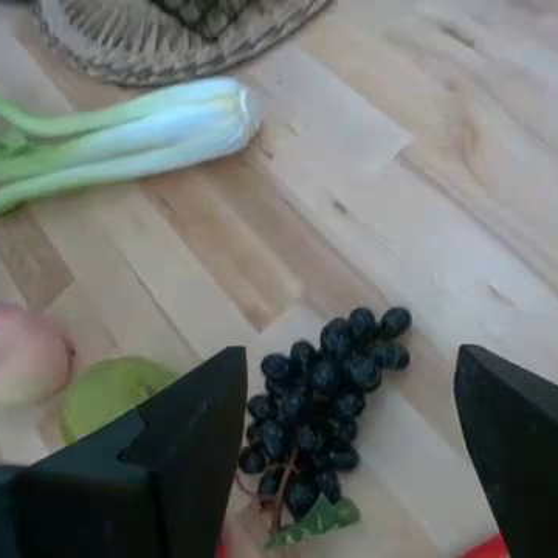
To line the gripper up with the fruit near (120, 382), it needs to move 12.6 centimetres left.
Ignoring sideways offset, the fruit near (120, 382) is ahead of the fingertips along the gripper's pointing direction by 16.8 centimetres.
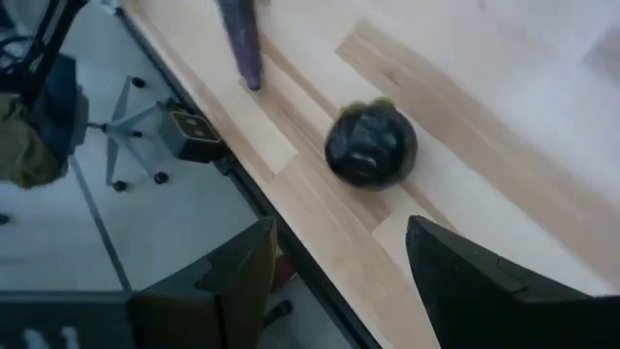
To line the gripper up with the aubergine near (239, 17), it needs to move 8.5 centimetres left.
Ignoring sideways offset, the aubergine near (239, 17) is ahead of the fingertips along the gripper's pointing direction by 24.8 centimetres.
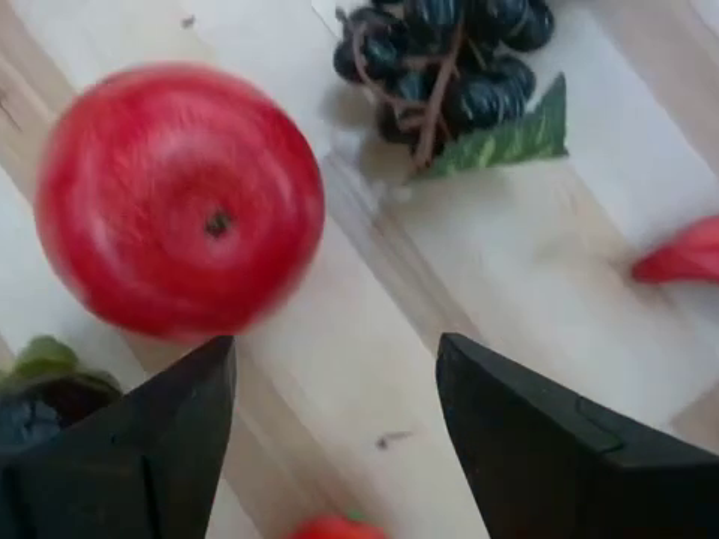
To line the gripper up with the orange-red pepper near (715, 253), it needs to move 13.4 centimetres right.
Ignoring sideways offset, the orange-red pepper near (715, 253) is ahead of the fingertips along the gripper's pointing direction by 6.2 centimetres.
